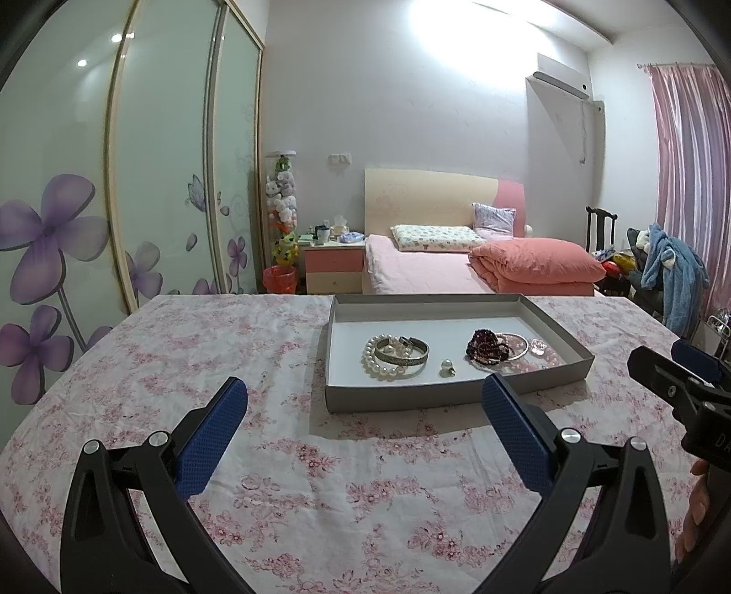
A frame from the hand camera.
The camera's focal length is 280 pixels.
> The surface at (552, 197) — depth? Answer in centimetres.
222.8 cm from the camera.
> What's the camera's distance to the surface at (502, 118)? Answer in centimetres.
It's roughly 194.4 cm from the lens.
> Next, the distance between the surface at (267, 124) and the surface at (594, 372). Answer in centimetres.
Looks like 248.9 cm.
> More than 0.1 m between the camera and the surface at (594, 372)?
yes
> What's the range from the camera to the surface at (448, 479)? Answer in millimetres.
Roughly 180 mm from the viewpoint.
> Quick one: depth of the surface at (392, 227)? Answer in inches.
85.1 in.
